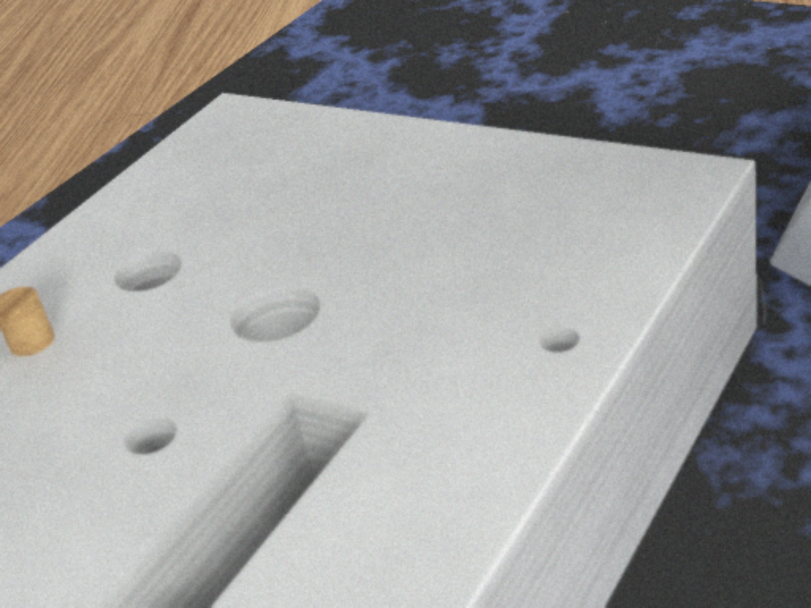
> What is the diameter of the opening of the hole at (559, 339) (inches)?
0.3 in.
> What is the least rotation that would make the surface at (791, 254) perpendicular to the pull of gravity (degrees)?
90°.
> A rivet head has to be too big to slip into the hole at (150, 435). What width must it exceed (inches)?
0.4 in.
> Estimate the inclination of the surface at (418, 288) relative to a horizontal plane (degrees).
0°.
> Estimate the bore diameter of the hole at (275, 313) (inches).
0.7 in.
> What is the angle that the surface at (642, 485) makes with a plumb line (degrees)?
0°.
